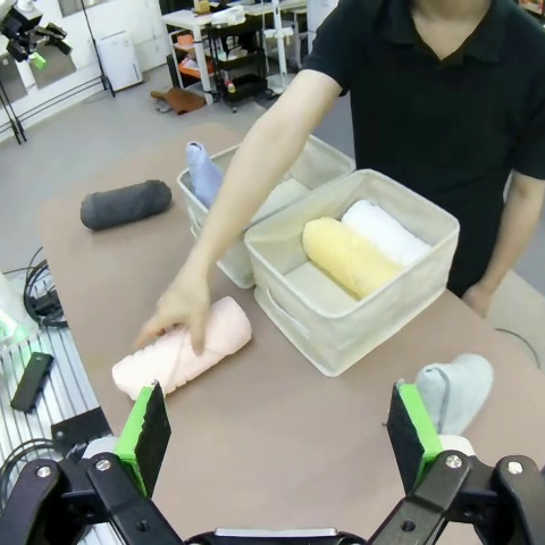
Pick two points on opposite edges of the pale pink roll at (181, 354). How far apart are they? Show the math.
True size ≈ 21.6 cm
Edges: (122, 391), (245, 315)
Size in pixels = √((245 − 122)² + (391 − 315)²) = 145 px
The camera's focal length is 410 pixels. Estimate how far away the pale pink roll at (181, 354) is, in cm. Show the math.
Distance = focal length × true size / size in pixels = 410 × 21.6 / 145 = 61.1 cm
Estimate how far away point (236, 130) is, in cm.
279.6
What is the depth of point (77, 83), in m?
3.59
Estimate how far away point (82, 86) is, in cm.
363.0
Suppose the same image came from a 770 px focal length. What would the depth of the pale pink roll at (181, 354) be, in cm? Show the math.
Distance = focal length × true size / size in pixels = 770 × 21.6 / 145 = 114.7 cm
